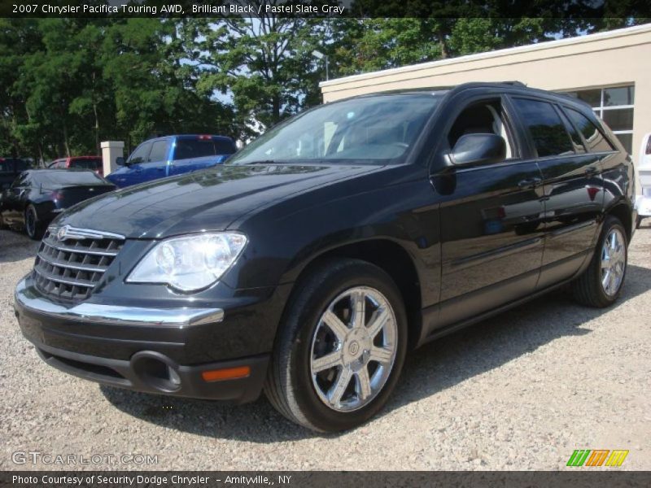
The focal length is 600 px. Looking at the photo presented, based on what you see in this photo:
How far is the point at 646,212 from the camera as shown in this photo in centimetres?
934

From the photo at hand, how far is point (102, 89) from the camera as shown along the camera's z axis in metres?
29.3

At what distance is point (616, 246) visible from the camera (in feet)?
16.5

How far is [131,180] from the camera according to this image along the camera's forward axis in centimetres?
1252

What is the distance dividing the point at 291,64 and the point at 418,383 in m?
28.0

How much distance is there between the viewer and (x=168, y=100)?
27547mm

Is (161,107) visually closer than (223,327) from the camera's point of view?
No

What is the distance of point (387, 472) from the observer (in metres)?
2.50

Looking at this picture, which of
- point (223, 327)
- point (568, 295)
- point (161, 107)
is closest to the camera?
point (223, 327)

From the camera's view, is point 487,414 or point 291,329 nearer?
point 291,329

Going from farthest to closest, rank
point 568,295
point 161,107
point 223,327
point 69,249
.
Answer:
point 161,107
point 568,295
point 69,249
point 223,327

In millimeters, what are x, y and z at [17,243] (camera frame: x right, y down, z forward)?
(-5517, -7, 10695)

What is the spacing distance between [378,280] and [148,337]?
1107 mm

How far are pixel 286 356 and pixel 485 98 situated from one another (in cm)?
228

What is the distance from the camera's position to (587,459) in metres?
2.58

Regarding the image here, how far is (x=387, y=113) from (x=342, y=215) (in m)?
1.17

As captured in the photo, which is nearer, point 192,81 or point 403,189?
point 403,189

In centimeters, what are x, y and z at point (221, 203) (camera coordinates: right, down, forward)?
(-47, -18, 270)

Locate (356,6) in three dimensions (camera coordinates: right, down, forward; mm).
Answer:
(1752, -13665, 34281)

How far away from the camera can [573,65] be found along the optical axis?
1500 centimetres

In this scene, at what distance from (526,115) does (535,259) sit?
1.03 metres

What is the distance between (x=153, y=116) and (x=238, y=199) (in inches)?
1085

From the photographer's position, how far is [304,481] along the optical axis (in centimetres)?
244
